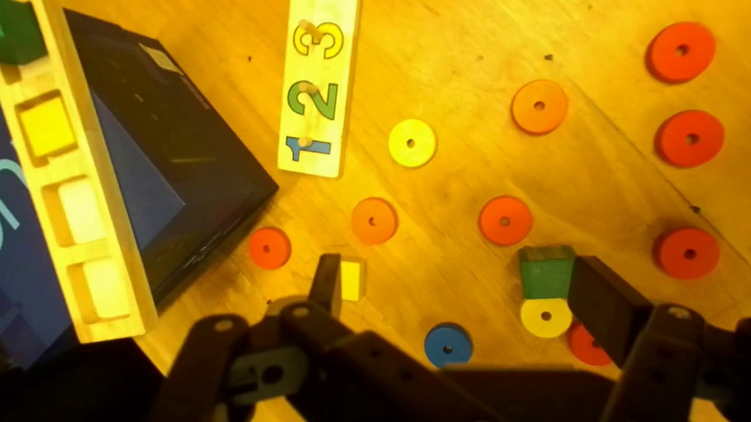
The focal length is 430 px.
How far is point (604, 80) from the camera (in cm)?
29.6
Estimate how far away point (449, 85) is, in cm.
32.2
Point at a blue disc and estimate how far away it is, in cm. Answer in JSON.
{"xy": [447, 340], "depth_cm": 34.4}
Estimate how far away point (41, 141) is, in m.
0.26
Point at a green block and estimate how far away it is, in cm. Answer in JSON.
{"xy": [546, 262], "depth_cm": 28.5}
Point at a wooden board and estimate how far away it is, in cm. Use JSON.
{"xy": [319, 60], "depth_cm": 33.2}
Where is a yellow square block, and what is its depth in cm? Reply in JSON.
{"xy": [45, 123], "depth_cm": 25.6}
